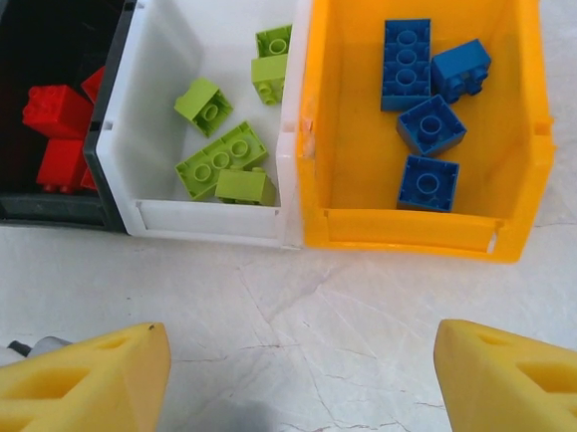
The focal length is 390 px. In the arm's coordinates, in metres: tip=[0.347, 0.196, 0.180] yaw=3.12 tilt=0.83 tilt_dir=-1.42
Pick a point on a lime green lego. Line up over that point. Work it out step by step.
Lime green lego: pixel (202, 106)
Spot straight below the gripper: (347, 340)
Gap right in the picture ≈ -0.091 m
Gap up in the picture ≈ 0.156 m
Picture right, in the arm's axes = (cos(yaw), sin(yaw)) = (cos(3.12), sin(3.12)) = (-1.000, 0.022)
Picture up, in the arm's axes = (-sin(yaw), cos(yaw)) = (-0.022, -1.000)
Move = gap right × picture right + gap up × picture up = -0.091 × (-1.000, 0.022) + 0.156 × (-0.022, -1.000) = (0.088, -0.158) m
Target = tip + move = (0.347, 0.196) + (0.088, -0.158) = (0.435, 0.038) m
Distance to move = √(0.088² + (-0.158)²) = 0.181 m
Already lined up (within 0.02 m)? 0.181 ≥ 0.02, so no
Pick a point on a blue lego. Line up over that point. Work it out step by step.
Blue lego: pixel (459, 69)
Spot straight below the gripper: (347, 340)
Gap right in the picture ≈ 0.082 m
Gap up in the picture ≈ 0.160 m
Picture right, in the arm's axes = (cos(yaw), sin(yaw)) = (cos(3.12), sin(3.12)) = (-1.000, 0.022)
Picture up, in the arm's axes = (-sin(yaw), cos(yaw)) = (-0.022, -1.000)
Move = gap right × picture right + gap up × picture up = 0.082 × (-1.000, 0.022) + 0.160 × (-0.022, -1.000) = (-0.086, -0.158) m
Target = tip + move = (0.347, 0.196) + (-0.086, -0.158) = (0.261, 0.038) m
Distance to move = √((-0.086)² + (-0.158)²) = 0.180 m
Already lined up (within 0.02 m)? 0.180 ≥ 0.02, so no
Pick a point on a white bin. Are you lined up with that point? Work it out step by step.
White bin: pixel (202, 9)
Spot straight below the gripper: (347, 340)
Gap right in the picture ≈ -0.092 m
Gap up in the picture ≈ 0.231 m
Picture right, in the arm's axes = (cos(yaw), sin(yaw)) = (cos(3.12), sin(3.12)) = (-1.000, 0.022)
Picture up, in the arm's axes = (-sin(yaw), cos(yaw)) = (-0.022, -1.000)
Move = gap right × picture right + gap up × picture up = -0.092 × (-1.000, 0.022) + 0.231 × (-0.022, -1.000) = (0.087, -0.233) m
Target = tip + move = (0.347, 0.196) + (0.087, -0.233) = (0.434, -0.037) m
Distance to move = √(0.087² + (-0.233)²) = 0.249 m
Lined up (within 0.02 m)? 0.249 ≥ 0.02, so no
